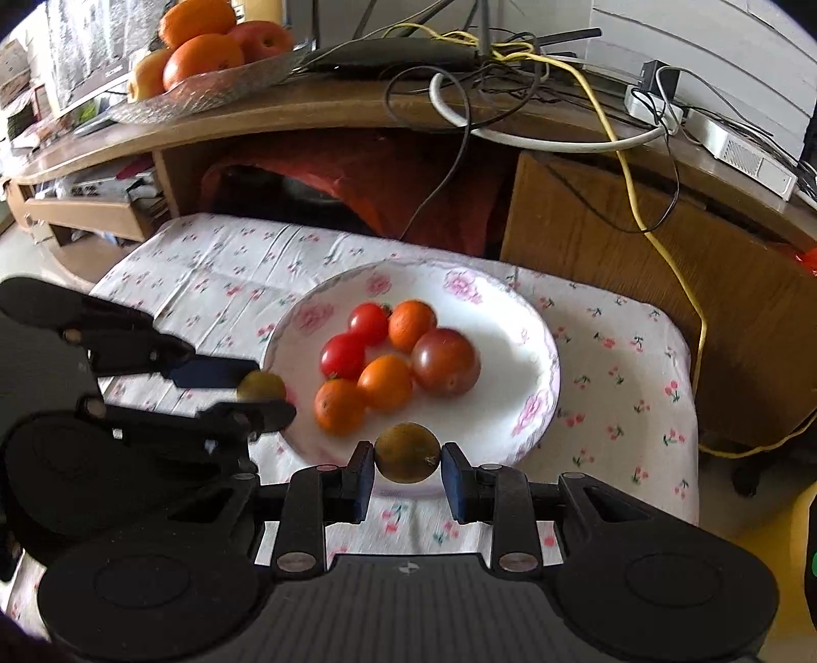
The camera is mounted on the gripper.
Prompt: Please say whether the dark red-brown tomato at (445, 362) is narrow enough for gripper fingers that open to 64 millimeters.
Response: Yep.

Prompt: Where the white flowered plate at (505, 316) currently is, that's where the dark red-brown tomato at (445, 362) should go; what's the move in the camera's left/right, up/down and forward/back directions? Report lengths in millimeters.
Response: 47 millimeters to the right, 32 millimeters up and 46 millimeters forward.

